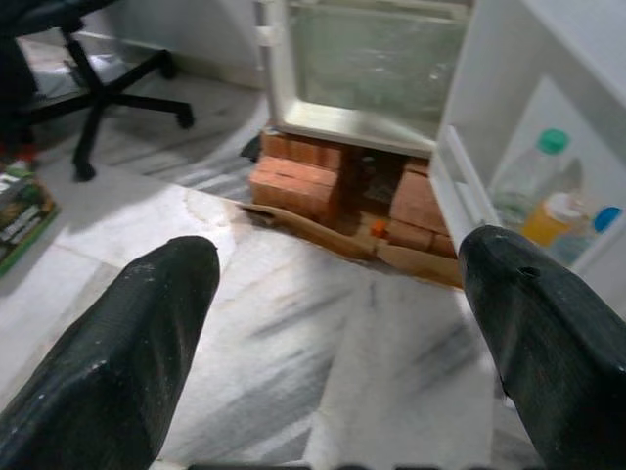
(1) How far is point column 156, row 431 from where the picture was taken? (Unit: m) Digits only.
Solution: 0.070
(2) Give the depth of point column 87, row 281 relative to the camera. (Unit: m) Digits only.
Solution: 0.946
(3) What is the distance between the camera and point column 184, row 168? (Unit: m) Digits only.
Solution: 1.152
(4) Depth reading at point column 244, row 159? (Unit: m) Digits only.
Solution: 1.163
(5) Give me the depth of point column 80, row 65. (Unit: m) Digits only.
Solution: 1.143
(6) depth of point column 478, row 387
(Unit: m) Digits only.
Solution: 0.759
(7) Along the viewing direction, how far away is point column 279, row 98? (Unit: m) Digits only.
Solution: 0.848
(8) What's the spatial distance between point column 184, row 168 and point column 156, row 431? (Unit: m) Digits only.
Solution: 1.159
